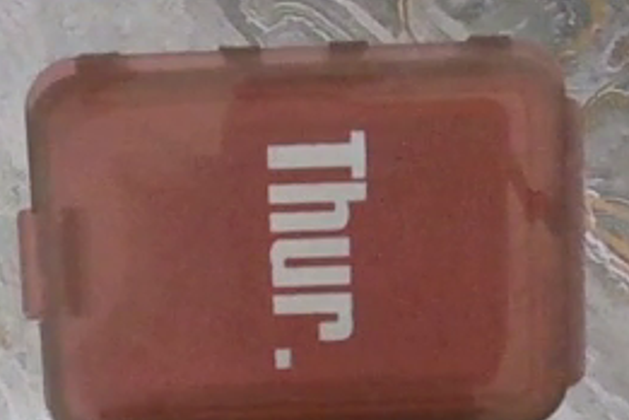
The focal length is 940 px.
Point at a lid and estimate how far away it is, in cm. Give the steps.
Location: (283, 242)
Edges: (23, 255), (582, 231)
Apparent size = √((582 - 23)² + (255 - 231)²) = 560 px
True size ≈ 4.0 cm
Distance = focal length · true size / apparent size = 940 · 4.0 / 560 = 6.7 cm
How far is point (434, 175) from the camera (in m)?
0.065
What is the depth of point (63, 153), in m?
0.066
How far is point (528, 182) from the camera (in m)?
0.066
